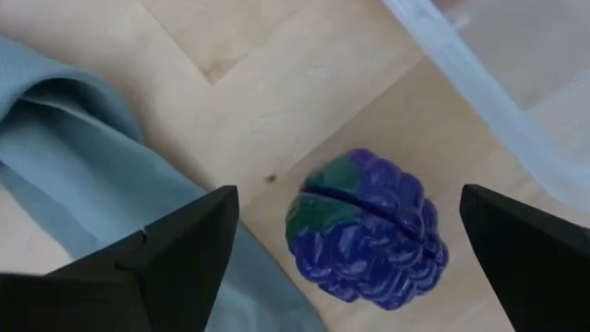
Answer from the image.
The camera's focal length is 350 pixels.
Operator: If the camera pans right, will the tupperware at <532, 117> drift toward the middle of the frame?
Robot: Yes
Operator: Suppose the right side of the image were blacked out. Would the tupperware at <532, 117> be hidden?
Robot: Yes
